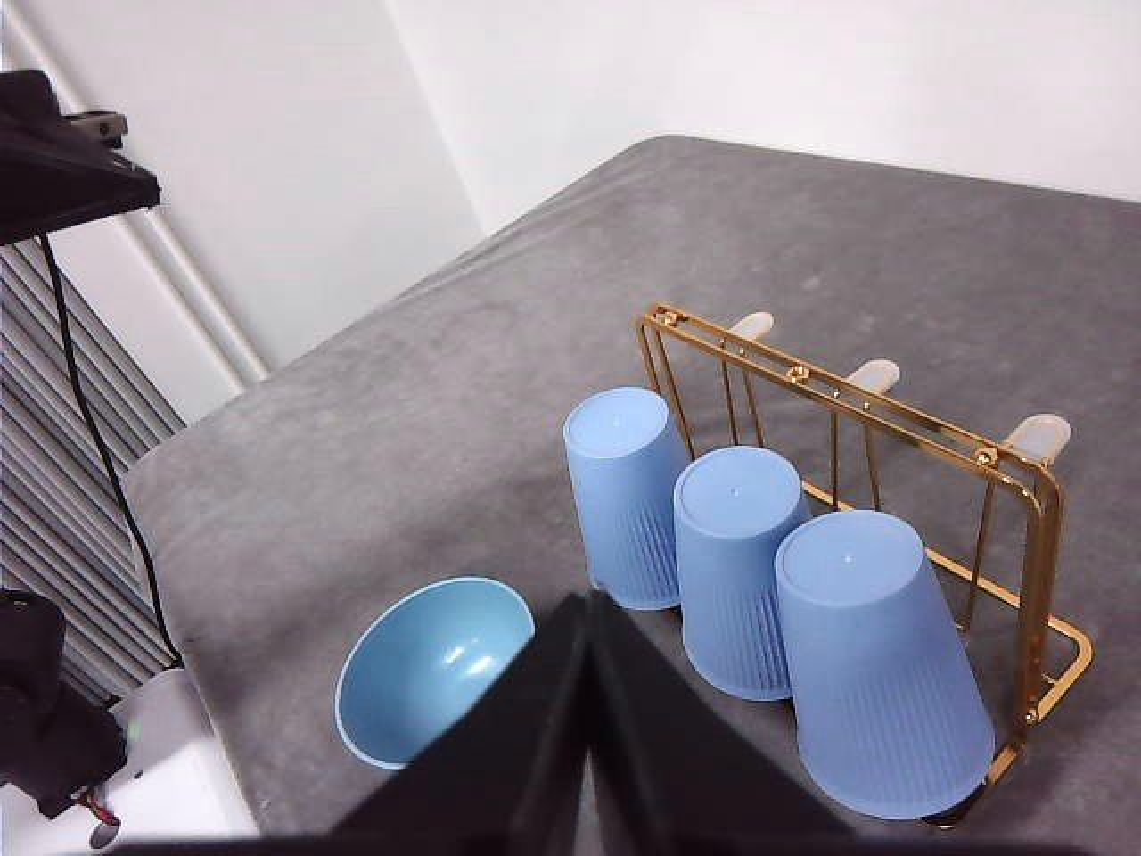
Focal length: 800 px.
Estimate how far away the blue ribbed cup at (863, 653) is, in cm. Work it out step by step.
Real size ≈ 12.1 cm
Opposite edges: (813, 519), (925, 816)
Apparent size = √((925 − 813)² + (816 − 519)²) = 317 px
Distance = focal length × real size / apparent size = 800 × 12.1 / 317 = 30.5 cm
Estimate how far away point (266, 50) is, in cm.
135.2
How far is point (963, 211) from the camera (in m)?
0.731
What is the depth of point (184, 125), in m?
1.347
